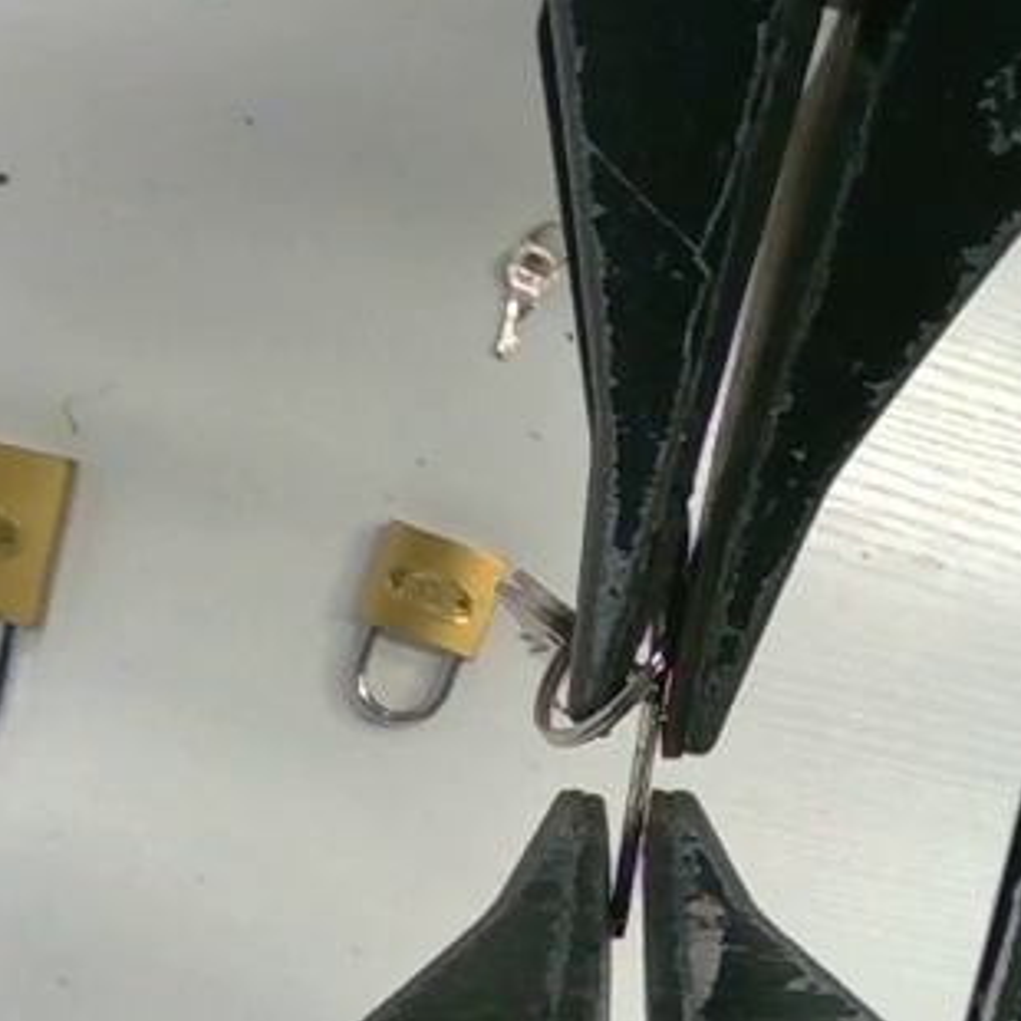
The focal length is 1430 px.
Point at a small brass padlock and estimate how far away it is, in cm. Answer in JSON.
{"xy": [436, 578], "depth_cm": 41.9}
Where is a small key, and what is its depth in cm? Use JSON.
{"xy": [525, 294], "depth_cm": 42.9}
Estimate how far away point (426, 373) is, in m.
0.428
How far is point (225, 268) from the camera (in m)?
0.424
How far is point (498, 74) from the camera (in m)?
0.429
